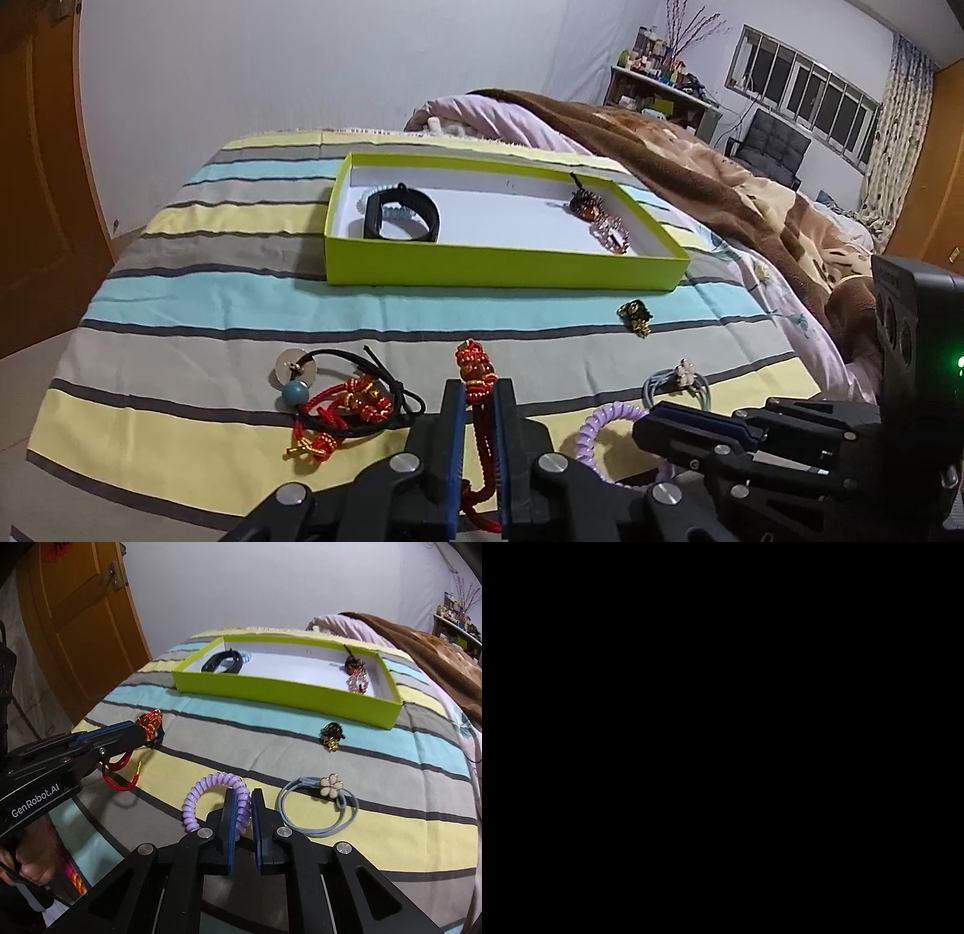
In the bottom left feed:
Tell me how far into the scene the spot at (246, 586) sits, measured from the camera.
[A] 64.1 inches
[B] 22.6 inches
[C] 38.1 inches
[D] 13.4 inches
C
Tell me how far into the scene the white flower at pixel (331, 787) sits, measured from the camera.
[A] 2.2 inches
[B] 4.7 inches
B
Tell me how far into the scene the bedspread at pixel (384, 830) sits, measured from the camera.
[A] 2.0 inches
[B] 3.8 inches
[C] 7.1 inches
B
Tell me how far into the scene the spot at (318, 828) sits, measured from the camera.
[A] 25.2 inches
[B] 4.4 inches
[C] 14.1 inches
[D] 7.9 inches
B
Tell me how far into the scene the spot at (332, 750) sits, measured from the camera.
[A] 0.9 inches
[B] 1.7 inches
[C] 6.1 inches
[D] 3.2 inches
C
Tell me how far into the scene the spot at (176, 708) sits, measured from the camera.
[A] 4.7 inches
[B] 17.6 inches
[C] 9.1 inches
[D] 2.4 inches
C
